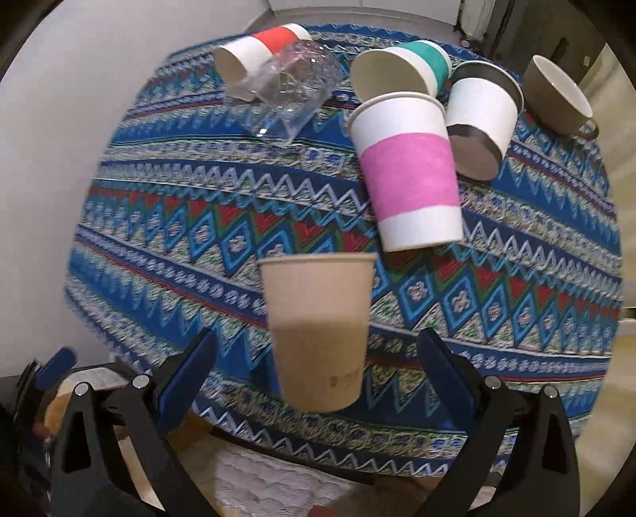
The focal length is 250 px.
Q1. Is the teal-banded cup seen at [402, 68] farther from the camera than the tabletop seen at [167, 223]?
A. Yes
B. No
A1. B. No

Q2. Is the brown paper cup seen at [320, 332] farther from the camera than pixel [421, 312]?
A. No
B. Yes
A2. A. No

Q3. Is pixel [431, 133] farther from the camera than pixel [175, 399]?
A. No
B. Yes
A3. B. Yes

